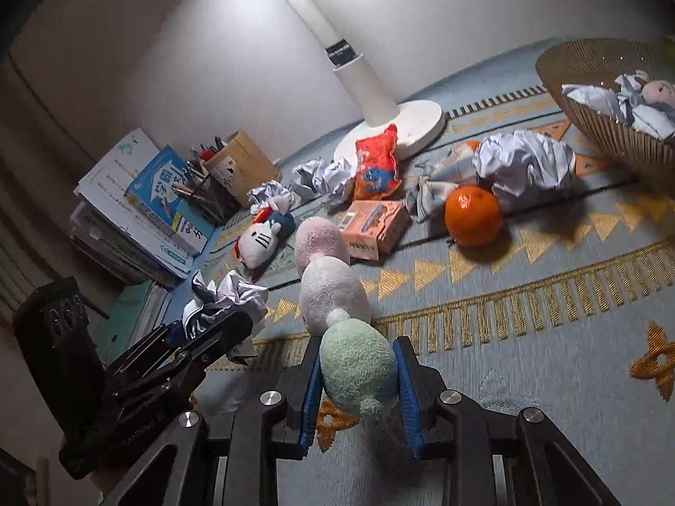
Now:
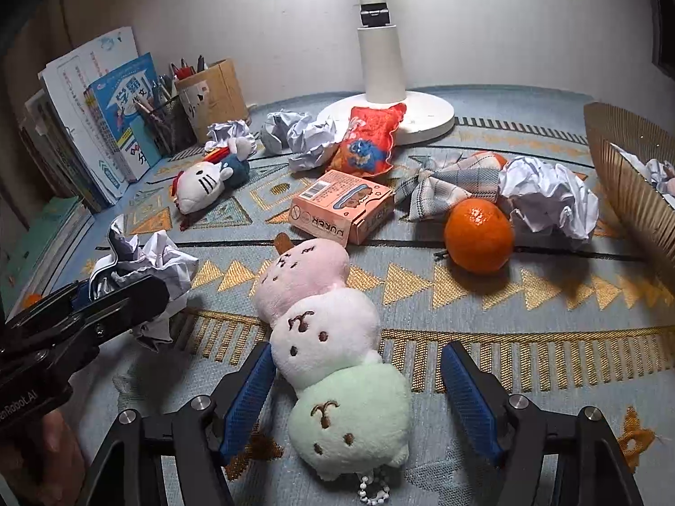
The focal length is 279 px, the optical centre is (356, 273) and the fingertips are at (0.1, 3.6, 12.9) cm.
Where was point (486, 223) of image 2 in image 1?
[470, 206]
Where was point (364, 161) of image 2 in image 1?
[377, 185]
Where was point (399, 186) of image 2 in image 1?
[408, 196]
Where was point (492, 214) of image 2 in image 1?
[473, 196]
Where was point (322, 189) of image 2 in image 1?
[350, 219]
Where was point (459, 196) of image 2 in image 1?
[449, 190]
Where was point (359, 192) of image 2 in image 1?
[378, 213]
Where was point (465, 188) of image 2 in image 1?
[452, 181]
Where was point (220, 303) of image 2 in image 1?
[298, 326]
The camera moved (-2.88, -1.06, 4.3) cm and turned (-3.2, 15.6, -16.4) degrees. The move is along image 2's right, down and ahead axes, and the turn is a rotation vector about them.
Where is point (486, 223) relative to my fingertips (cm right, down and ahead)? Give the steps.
In image 1: (470, 206)
Lens distortion: small
Without the rotation = (470, 206) rotated by (3.2, -15.6, 16.4) degrees = (405, 218)
Shift in x = 405 - 486 = -81 px
Pixels from centre = 405 - 356 = 49 px
Depth = (focal length * move right - pixels from centre * move ahead) / shift = (279 * (-2.88) - 49 * 4.3) / (-81) = (-803.52 - 210.7) / (-81) = -1014.22 / (-81) = 12.5 cm
Right of the camera ~ 6.4 cm
Down from the camera ~ -2.5 cm
Offset = (right, down, depth) - fingertips = (6.4, -2.5, 12.5) - (0.1, 3.6, 12.9) = (6.3, -6.1, -0.4) cm
Would the fingertips close on that exact spot? no
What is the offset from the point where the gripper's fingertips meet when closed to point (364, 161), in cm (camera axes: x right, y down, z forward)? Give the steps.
In image 1: (377, 185)
Lens distortion: too large to triangulate
Depth by eye ~ 20.7 cm
Right of the camera ~ 0.6 cm
Down from the camera ~ -8.8 cm
Offset = (right, down, depth) - fingertips = (0.6, -8.8, 20.7) - (0.1, 3.6, 12.9) = (0.5, -12.4, 7.8) cm
Would the fingertips close on that exact spot? no
